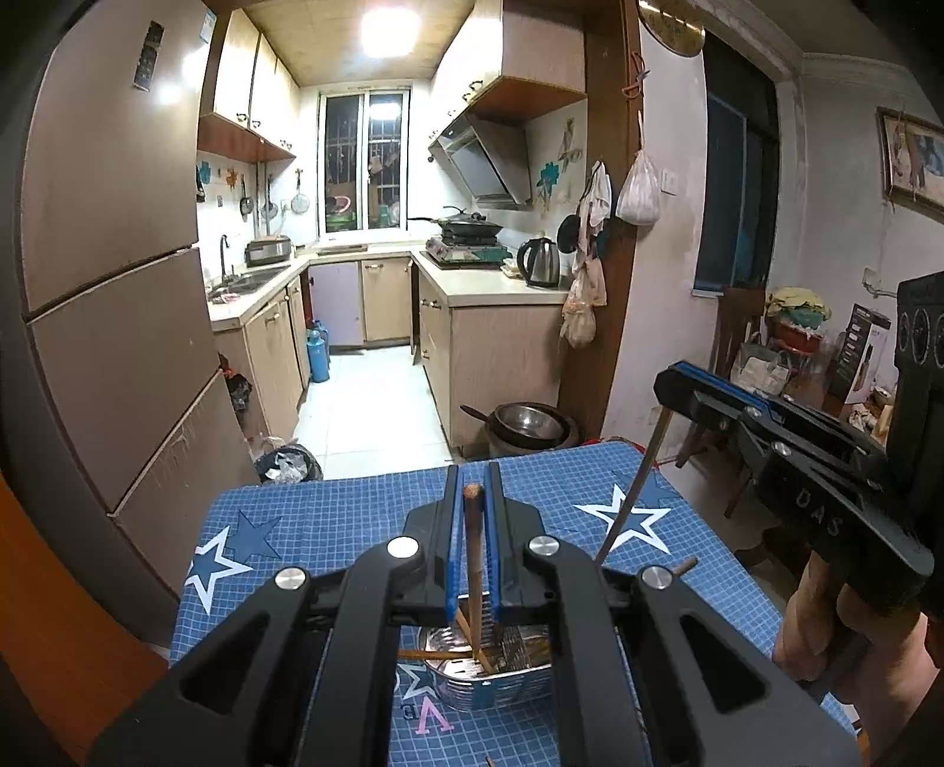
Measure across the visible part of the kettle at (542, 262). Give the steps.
Physical size ≈ 18.0 cm
Edges: (517, 262), (559, 262)
Size in the image = 559 - 517 = 42 px
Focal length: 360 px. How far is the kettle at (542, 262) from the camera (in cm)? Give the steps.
Depth = focal length · physical size / size in the image = 360 · 18.0 / 42 = 154.3 cm
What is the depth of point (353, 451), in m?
1.742
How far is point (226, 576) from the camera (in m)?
0.358
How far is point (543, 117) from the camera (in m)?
1.441
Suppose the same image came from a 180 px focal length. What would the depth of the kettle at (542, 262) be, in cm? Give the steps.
Depth = focal length · physical size / size in the image = 180 · 18.0 / 42 = 77.1 cm
